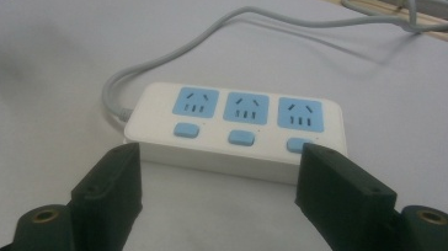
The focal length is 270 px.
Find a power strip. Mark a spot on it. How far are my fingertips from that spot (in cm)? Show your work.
Where the fingertips would meet: pixel (217, 158), depth ~ 11.2 cm
Power strip: pixel (232, 132), depth ~ 20.0 cm
Forward = object depth - fingertip depth = 20.0 - 11.2 = 8.8 cm
Right of the fingertips ~ 1.8 cm
Down from the fingertips ~ -1.4 cm
Straight-line distance = sqrt(forward**2 + right**2 + down**2) = sqrt(8.8**2 + 1.8**2 + (-1.4)**2) = 9.1 cm
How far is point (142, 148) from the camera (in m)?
0.210
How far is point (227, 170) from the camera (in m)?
0.206
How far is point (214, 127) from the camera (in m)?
0.206
